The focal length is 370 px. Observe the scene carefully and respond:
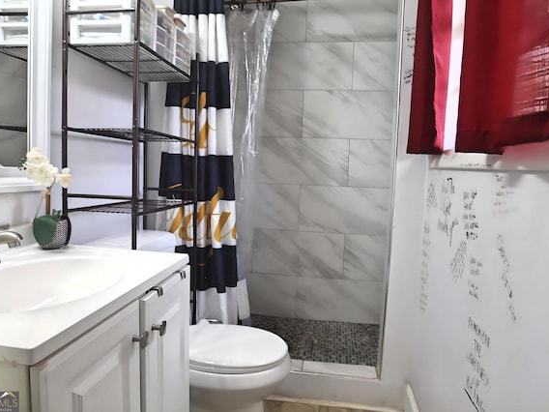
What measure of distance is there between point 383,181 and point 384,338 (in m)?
1.03

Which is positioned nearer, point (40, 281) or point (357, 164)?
point (40, 281)

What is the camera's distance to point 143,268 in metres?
1.01

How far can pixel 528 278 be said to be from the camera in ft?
2.49

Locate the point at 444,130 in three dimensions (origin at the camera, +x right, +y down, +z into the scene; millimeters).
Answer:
(591, -265, 1314)

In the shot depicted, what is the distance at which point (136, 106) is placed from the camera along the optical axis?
1357 millimetres

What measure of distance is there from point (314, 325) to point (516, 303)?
1.82 m

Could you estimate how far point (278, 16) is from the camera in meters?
2.28

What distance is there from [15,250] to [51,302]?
0.88 feet

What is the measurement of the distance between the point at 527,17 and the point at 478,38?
0.70 feet

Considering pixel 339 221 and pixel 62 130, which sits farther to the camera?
pixel 339 221

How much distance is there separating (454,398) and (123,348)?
0.97 meters

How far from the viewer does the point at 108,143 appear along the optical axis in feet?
5.53

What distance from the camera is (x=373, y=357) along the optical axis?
2118 mm

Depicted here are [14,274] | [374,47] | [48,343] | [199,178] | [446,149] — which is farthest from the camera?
[374,47]

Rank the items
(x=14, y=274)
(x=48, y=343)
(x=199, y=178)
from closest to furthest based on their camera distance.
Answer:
1. (x=48, y=343)
2. (x=14, y=274)
3. (x=199, y=178)

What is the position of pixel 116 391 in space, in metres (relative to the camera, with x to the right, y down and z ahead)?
(-0.34, 0.40, 0.80)

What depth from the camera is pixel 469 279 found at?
1.08 meters

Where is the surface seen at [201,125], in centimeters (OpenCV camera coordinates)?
(-37, -41, 189)

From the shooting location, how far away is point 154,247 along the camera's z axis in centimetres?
166

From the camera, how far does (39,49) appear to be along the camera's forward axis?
1266 millimetres

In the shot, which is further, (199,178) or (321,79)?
(321,79)

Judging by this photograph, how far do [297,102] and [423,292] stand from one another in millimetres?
1446
